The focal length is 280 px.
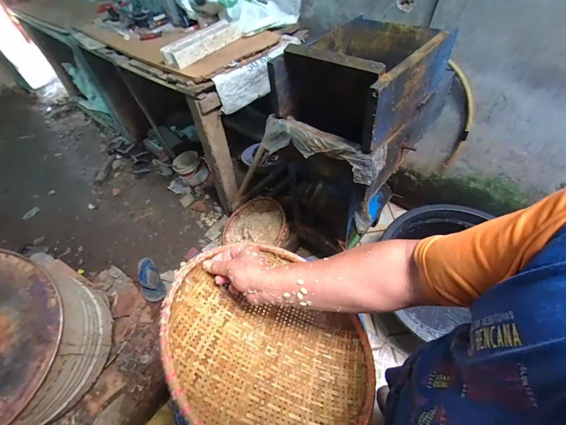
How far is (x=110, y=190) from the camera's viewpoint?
1.964 meters

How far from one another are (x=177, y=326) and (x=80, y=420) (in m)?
1.106

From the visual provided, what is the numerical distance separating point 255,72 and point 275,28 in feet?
0.897

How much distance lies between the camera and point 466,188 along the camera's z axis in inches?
51.84

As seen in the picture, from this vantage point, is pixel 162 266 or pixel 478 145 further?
pixel 162 266

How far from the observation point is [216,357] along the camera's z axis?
0.437m

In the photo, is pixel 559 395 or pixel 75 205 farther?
pixel 75 205

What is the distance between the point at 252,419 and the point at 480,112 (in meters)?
1.256

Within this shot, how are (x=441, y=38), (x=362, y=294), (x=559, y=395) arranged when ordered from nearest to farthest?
(x=559, y=395) < (x=362, y=294) < (x=441, y=38)

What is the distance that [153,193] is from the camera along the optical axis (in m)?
1.913

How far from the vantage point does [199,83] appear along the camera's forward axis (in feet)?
3.676

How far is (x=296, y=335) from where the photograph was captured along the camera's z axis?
532 millimetres

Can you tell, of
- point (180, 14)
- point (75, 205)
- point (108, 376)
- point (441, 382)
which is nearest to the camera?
point (441, 382)

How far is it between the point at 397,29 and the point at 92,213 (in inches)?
76.76

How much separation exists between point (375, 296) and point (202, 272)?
0.294 metres

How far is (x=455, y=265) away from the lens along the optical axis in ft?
1.020

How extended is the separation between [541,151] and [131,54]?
184.2 cm

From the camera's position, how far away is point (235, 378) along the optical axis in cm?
42.9

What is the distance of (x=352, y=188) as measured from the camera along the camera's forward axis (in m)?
0.904

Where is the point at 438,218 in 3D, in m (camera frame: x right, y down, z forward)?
(0.758, 0.028, 1.356)

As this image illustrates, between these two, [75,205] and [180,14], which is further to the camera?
[75,205]

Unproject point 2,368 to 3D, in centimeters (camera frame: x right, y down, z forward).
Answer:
(-78.7, 43.9, 79.3)

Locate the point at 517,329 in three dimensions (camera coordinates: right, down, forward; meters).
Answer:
(0.188, 0.094, 0.222)
